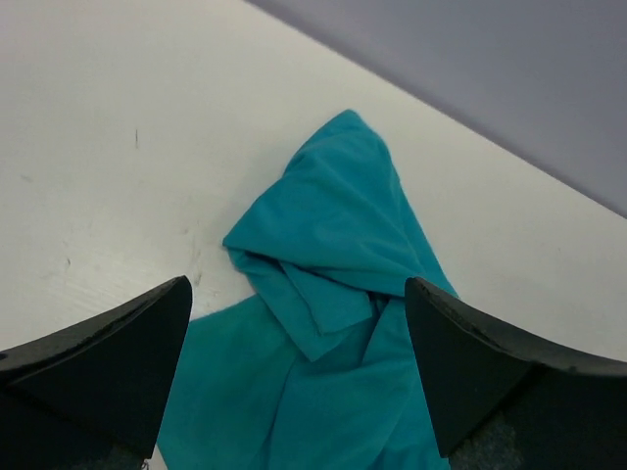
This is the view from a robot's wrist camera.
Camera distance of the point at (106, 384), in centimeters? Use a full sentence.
In this image, the depth of the point at (106, 384) is roughly 8.8 cm.
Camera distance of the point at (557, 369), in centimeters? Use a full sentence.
The point at (557, 369) is at a depth of 6.1 cm.
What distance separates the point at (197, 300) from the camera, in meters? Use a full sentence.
From the viewpoint of this photo, the point at (197, 300) is 0.316 m away.
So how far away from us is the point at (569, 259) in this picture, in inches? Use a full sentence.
The z-distance from the camera to the point at (569, 259) is 18.0 in.
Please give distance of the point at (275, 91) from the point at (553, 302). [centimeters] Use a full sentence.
The point at (275, 91) and the point at (553, 302) are 38.4 cm apart.
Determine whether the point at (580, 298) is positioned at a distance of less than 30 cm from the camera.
nope
